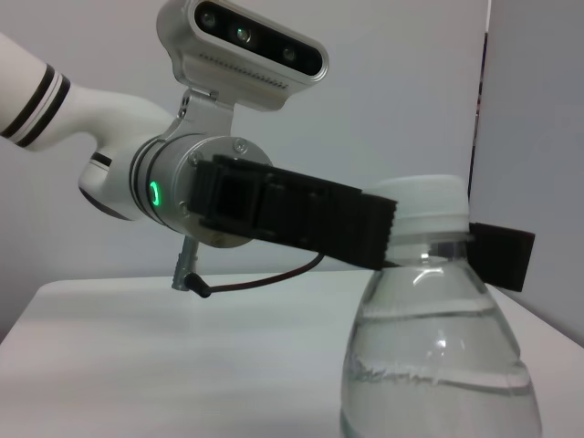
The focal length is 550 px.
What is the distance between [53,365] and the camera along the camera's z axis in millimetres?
519

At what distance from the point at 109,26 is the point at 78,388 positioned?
0.416 metres

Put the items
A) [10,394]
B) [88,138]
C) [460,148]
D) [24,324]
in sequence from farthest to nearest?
[460,148] > [88,138] > [24,324] > [10,394]

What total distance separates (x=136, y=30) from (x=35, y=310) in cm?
34.8

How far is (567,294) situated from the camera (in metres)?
0.632

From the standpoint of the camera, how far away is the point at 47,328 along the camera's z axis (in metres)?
0.590

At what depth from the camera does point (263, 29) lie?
0.269 meters

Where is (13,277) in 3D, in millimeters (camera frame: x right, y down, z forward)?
(-364, 74, 712)

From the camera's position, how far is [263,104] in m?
0.302

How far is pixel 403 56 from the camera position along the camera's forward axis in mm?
748

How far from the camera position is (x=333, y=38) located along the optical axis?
721 millimetres

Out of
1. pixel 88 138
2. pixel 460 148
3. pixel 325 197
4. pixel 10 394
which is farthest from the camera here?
pixel 460 148

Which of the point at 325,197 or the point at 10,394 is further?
the point at 10,394

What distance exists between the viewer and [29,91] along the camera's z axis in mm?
349

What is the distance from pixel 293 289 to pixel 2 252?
36.9cm

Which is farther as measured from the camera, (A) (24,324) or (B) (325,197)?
(A) (24,324)

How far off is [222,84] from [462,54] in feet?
1.885

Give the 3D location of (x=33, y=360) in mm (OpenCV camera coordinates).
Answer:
(-249, 133, 525)

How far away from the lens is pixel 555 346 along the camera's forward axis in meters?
0.602

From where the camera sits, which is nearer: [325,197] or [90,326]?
[325,197]

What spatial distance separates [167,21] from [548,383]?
0.469 m

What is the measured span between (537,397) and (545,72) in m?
0.376

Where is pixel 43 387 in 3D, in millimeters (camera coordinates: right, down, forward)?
(-220, 145, 483)
